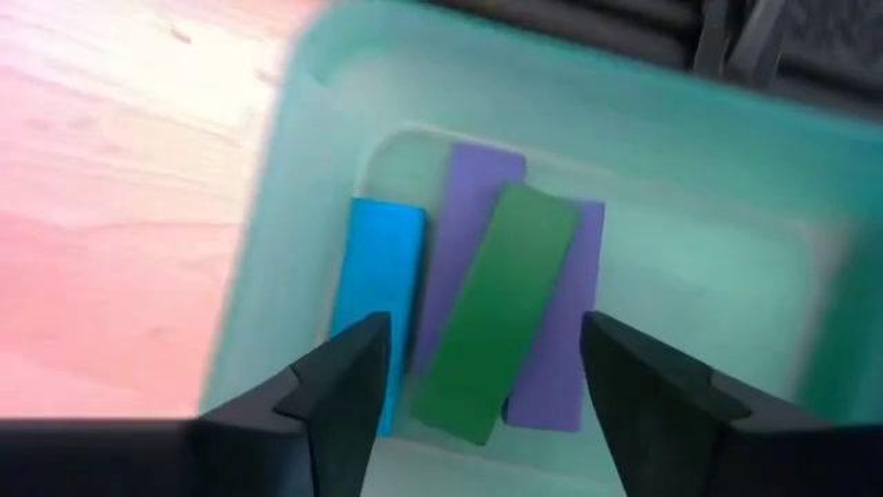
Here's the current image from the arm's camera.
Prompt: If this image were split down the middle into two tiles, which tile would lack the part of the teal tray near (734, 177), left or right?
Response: left

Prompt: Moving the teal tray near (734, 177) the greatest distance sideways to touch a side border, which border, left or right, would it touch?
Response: left

